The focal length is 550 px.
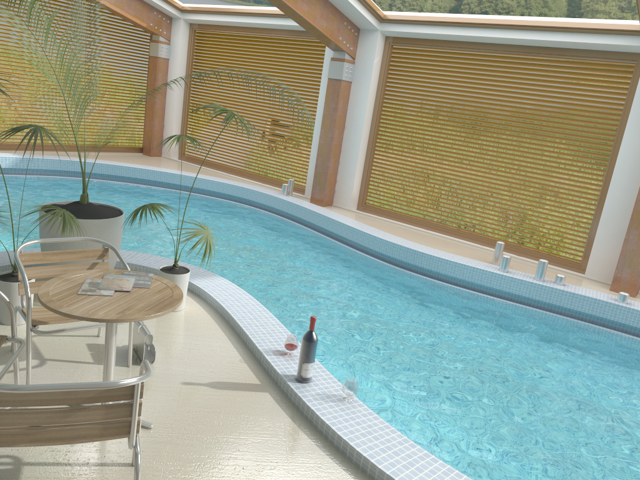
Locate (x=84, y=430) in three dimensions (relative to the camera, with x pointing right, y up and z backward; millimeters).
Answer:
(-908, -733, -2134)

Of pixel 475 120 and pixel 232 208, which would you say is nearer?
pixel 475 120

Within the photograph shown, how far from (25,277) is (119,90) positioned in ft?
50.2

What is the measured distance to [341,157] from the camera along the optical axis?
9.85 meters

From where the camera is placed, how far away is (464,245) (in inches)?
336

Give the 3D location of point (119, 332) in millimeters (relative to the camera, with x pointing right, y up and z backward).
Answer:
(-1448, -666, -4007)

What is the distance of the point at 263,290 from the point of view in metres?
6.01

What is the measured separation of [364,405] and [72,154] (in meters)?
10.0

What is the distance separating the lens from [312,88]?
1065 centimetres

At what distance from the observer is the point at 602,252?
7459 millimetres

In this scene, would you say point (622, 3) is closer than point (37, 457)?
No

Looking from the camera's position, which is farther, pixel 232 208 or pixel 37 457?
pixel 232 208

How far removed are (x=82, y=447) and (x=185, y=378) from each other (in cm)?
85

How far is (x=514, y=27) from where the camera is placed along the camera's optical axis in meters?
7.78

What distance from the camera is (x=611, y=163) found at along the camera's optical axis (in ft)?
24.5

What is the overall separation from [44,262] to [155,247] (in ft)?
11.7

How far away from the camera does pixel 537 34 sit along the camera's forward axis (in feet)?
25.1

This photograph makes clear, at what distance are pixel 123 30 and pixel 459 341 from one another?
10.4 metres

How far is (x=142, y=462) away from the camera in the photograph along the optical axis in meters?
2.70

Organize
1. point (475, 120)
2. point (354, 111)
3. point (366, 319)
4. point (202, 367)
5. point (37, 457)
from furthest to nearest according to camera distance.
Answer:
point (354, 111) → point (475, 120) → point (366, 319) → point (202, 367) → point (37, 457)

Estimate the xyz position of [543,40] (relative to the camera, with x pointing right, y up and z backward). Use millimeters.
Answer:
(3078, 2751, -7635)

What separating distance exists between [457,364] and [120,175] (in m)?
7.85

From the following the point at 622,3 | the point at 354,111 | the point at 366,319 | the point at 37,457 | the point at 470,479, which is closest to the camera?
the point at 37,457
